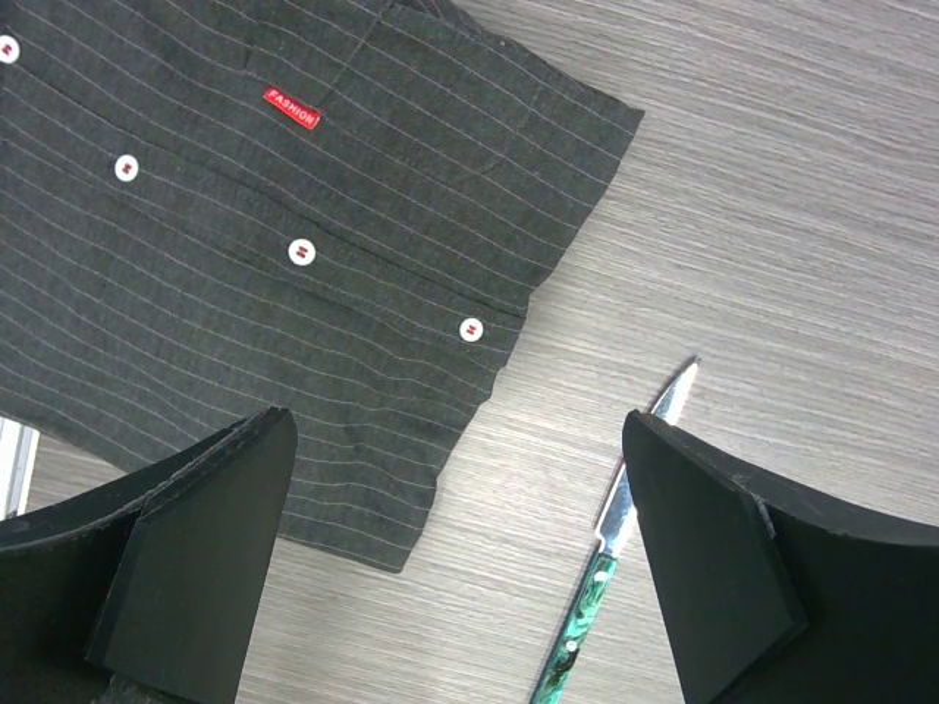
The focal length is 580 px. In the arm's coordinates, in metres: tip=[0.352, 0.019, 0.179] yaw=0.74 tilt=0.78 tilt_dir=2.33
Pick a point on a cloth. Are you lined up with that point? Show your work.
Cloth: at (162, 314)
Where the gripper would land if it went straight down: (467, 365)
Error right in the image ≈ -0.138 m
Error up in the image ≈ 0.026 m
Image right, in the arm's axes = (cos(yaw), sin(yaw)) = (cos(0.74), sin(0.74)) = (0.738, 0.674)
Image up, in the arm's axes = (-sin(yaw), cos(yaw)) = (-0.674, 0.738)
Move = error right × image right + error up × image up = -0.138 × (0.738, 0.674) + 0.026 × (-0.674, 0.738) = (-0.119, -0.074) m
Goal = tip + move = (0.352, 0.019) + (-0.119, -0.074) = (0.233, -0.055) m
Length of the move = √((-0.119)² + (-0.074)²) = 0.140 m
Lined up (within 0.02 m)? 0.140 ≥ 0.02, so no
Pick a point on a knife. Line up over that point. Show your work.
Knife: at (618, 517)
Where the gripper would land if it went straight down: (467, 365)
Error right in the image ≈ 0.085 m
Error up in the image ≈ -0.091 m
Image right, in the arm's axes = (cos(yaw), sin(yaw)) = (cos(0.74), sin(0.74)) = (0.738, 0.674)
Image up, in the arm's axes = (-sin(yaw), cos(yaw)) = (-0.674, 0.738)
Move = error right × image right + error up × image up = 0.085 × (0.738, 0.674) + (-0.091) × (-0.674, 0.738) = (0.124, -0.010) m
Goal = tip + move = (0.352, 0.019) + (0.124, -0.010) = (0.476, 0.009) m
Length of the move = √(0.124² + (-0.010)²) = 0.124 m
Lined up before the move (within 0.02 m)? 0.124 ≥ 0.02, so no
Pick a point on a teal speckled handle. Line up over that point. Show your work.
Teal speckled handle: at (602, 568)
Where the gripper would land if it went straight down: (467, 365)
Error right in the image ≈ 0.075 m
Error up in the image ≈ -0.119 m
Image right, in the arm's axes = (cos(yaw), sin(yaw)) = (cos(0.74), sin(0.74)) = (0.738, 0.674)
Image up, in the arm's axes = (-sin(yaw), cos(yaw)) = (-0.674, 0.738)
Move = error right × image right + error up × image up = 0.075 × (0.738, 0.674) + (-0.119) × (-0.674, 0.738) = (0.136, -0.037) m
Goal = tip + move = (0.352, 0.019) + (0.136, -0.037) = (0.488, -0.018) m
Length of the move = √(0.136² + (-0.037)²) = 0.141 m
Lined up before the move (within 0.02 m)? 0.141 ≥ 0.02, so no
